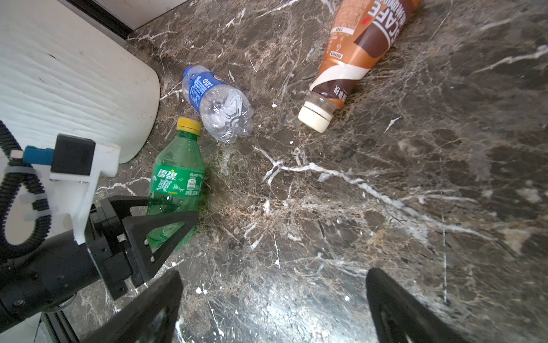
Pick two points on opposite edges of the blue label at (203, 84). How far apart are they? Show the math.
True span ~ 4.6 cm
Edge pixels: (189, 100), (214, 74)
Apparent span = sqrt((214 - 189)**2 + (100 - 74)**2) = 36 px
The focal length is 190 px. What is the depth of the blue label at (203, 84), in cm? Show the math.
Distance = focal length * true span / apparent span = 190 * 4.6 / 36 = 24.3 cm
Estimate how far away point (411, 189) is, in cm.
16.2
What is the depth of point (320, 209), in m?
0.196
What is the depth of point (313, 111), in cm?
19.1
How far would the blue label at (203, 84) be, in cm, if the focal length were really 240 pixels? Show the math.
Distance = focal length * true span / apparent span = 240 * 4.6 / 36 = 30.7 cm
